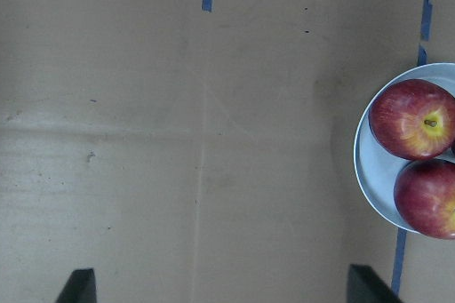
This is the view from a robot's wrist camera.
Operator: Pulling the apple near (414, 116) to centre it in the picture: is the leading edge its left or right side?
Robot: left
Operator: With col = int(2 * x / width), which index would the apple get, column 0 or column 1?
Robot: column 1
